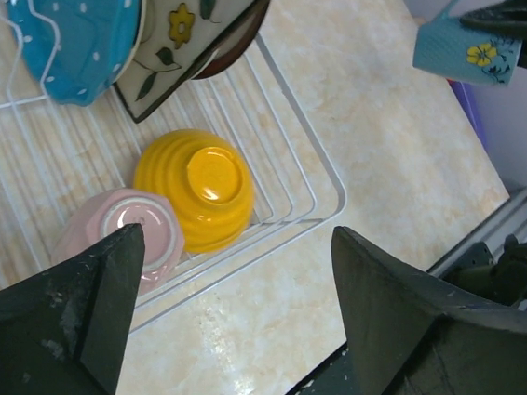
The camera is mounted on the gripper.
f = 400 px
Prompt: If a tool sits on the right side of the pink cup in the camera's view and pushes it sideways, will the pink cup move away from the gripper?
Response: Yes.

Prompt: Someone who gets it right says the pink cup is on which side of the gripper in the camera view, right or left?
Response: Left.

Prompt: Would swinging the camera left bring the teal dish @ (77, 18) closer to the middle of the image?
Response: Yes.

